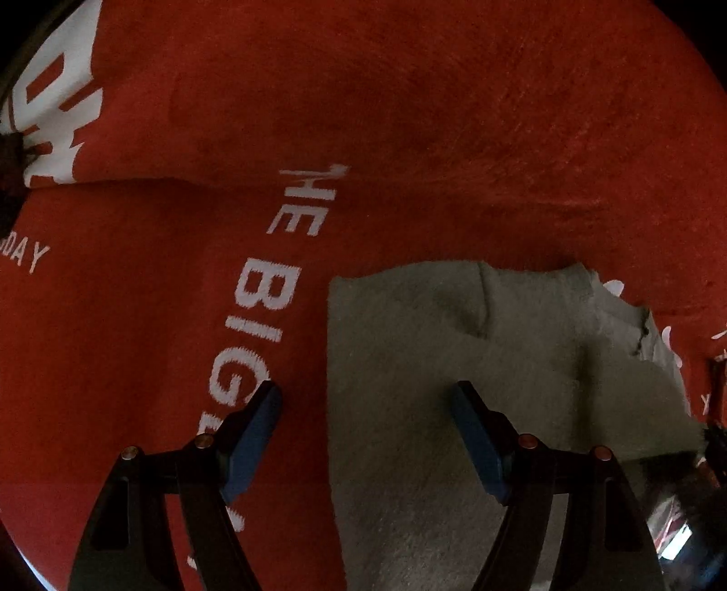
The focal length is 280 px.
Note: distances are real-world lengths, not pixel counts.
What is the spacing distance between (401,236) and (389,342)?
0.06 meters

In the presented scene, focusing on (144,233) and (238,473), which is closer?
(238,473)

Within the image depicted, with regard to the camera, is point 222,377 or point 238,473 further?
point 222,377

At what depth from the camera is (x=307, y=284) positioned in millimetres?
128

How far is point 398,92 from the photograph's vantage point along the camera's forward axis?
93 millimetres

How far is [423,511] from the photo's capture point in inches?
3.69

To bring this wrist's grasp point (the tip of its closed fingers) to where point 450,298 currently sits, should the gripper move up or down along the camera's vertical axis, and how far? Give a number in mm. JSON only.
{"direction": "up", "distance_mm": 40}

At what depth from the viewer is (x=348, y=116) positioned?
0.11 metres

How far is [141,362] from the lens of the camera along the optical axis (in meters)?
0.11

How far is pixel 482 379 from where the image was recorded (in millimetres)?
118

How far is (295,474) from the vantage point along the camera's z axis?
10.4 centimetres

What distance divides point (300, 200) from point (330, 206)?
1.8cm

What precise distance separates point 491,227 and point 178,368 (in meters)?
0.19

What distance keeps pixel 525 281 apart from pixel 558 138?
0.08m

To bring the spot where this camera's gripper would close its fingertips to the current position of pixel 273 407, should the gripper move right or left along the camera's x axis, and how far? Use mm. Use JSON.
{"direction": "left", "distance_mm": 37}

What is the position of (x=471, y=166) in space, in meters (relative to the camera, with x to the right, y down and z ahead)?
(0.058, -0.078, 0.132)

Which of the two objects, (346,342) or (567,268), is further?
(567,268)

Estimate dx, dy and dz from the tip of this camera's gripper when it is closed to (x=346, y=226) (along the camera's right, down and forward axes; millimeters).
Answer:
(-10, -78, 12)

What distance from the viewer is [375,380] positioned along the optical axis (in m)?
0.11

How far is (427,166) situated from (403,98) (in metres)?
0.05

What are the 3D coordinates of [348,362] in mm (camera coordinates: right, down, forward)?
(-7, 22, 116)

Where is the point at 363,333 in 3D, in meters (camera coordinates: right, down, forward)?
(-0.001, 0.010, 0.120)

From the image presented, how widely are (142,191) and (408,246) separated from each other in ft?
0.57

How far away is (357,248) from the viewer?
138 millimetres

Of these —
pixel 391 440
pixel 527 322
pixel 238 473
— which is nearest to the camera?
pixel 238 473

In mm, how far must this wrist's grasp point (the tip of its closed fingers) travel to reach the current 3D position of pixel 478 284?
74

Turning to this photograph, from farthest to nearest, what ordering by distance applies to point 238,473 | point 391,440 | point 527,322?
point 527,322, point 391,440, point 238,473
